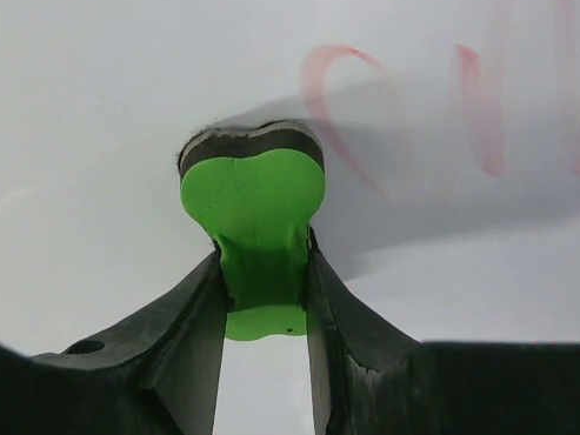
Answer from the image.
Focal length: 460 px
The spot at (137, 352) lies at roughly 7.1 cm from the camera.
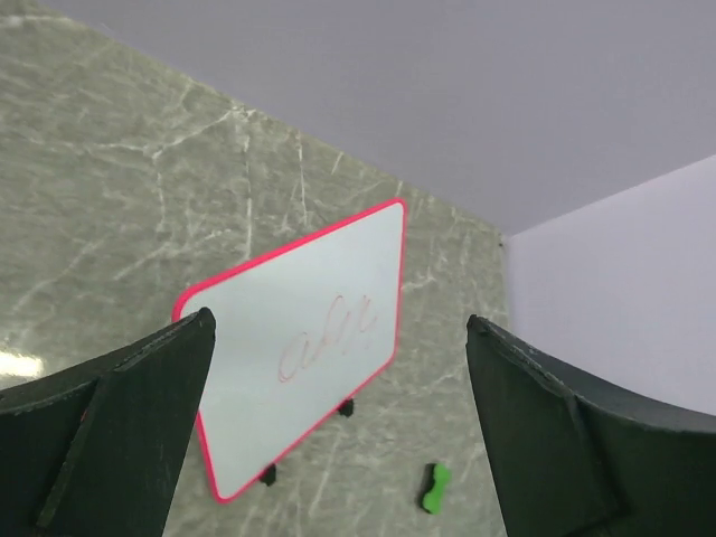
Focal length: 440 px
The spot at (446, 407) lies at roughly 79.1 cm from the camera.
